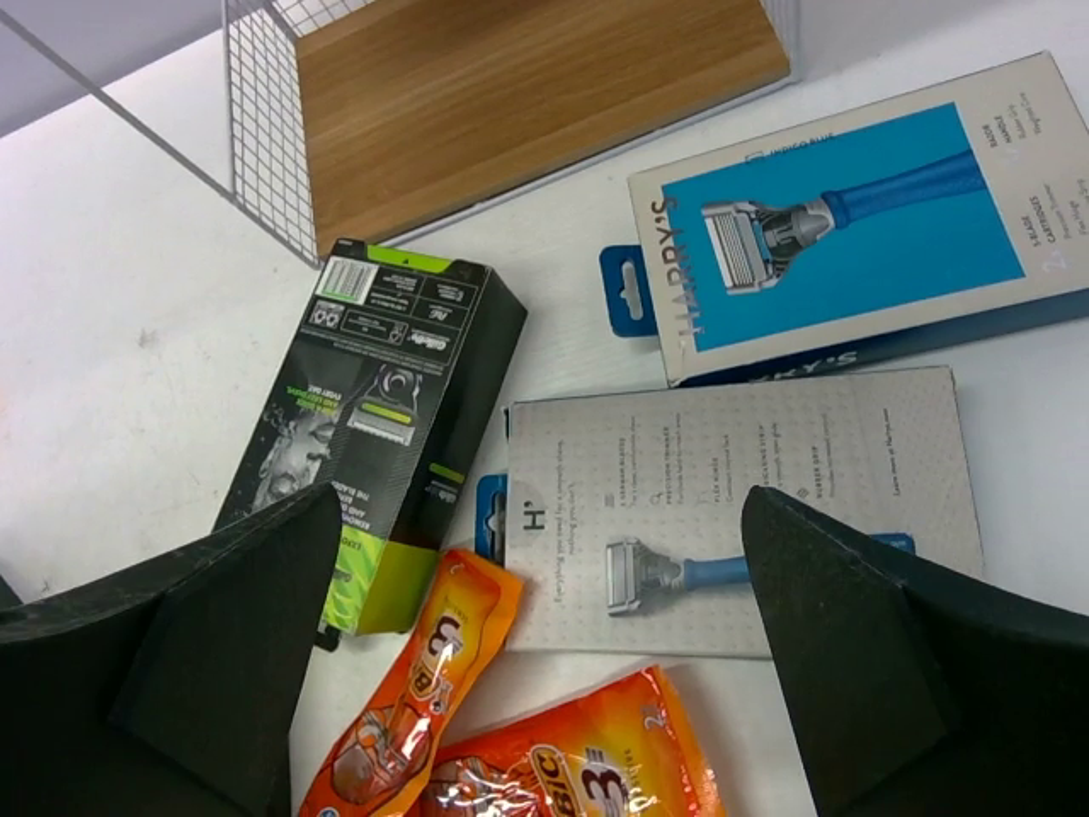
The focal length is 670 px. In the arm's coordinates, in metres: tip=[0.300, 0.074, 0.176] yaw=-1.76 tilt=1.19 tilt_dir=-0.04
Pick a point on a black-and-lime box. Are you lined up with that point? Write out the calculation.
Black-and-lime box: pixel (380, 407)
Where the gripper would land if lowered vertically: (651, 545)
Error right in the image ~ -0.120 m
Error up in the image ~ 0.066 m
Image right, in the arm's axes = (cos(yaw), sin(yaw)) = (cos(-1.76), sin(-1.76)) = (-0.188, -0.982)
Image up, in the arm's axes = (-sin(yaw), cos(yaw)) = (0.982, -0.188)
Move = error right * image right + error up * image up = -0.120 * (-0.188, -0.982) + 0.066 * (0.982, -0.188) = (0.087, 0.105) m
Target = tip + move = (0.300, 0.074) + (0.087, 0.105) = (0.387, 0.179) m
Distance to move = sqrt(0.087**2 + 0.105**2) = 0.136 m
Lined up (within 0.02 m)? 0.136 >= 0.02, so no
